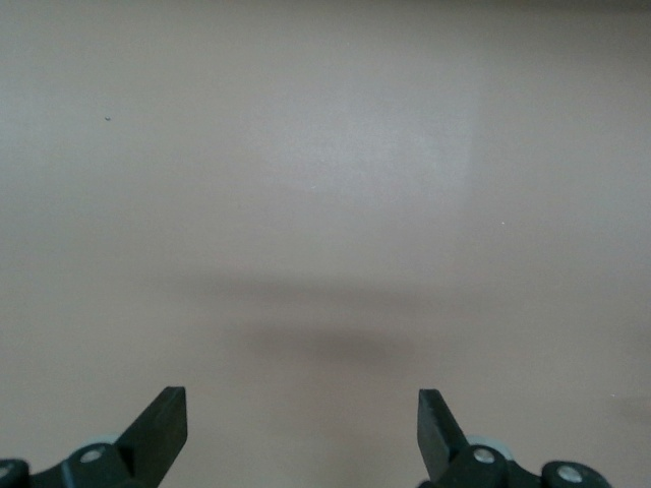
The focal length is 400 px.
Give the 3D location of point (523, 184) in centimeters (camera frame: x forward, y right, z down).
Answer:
(54.4, 27.0, -8.9)

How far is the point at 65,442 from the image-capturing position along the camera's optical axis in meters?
0.620

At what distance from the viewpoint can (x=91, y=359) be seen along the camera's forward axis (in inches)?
23.67

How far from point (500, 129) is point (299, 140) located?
0.276 metres

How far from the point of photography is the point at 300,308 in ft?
1.901

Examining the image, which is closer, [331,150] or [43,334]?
[331,150]

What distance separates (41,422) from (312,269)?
49.6 centimetres

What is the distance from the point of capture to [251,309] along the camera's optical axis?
22.93 inches

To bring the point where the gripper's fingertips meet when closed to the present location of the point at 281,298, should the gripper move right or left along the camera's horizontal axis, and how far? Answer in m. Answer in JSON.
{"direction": "left", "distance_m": 0.059}

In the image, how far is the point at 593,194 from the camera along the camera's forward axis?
54.3 cm

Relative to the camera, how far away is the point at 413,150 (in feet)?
1.785

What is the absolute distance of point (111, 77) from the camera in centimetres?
54.5

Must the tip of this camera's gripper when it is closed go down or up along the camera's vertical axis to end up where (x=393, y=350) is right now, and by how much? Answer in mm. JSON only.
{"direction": "down", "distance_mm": 88}

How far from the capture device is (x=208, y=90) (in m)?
0.543

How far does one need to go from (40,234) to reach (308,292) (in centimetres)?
40.7

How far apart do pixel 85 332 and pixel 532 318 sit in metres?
0.667

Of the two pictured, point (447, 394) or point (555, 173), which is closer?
point (555, 173)

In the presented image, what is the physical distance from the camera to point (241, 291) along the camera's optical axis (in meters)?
0.579

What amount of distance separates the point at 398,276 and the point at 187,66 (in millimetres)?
415

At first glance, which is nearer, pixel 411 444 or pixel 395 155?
pixel 395 155

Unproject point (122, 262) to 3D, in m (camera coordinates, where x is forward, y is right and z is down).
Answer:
(0.580, -0.305, 0.021)

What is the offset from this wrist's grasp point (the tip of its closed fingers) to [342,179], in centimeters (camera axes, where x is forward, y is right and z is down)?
(38.8, 2.9, -15.9)

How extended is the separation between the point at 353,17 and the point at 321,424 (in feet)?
1.921

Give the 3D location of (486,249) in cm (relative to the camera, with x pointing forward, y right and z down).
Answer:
(55.8, 22.4, 0.2)

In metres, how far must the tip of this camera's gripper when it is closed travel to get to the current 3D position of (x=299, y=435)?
0.498
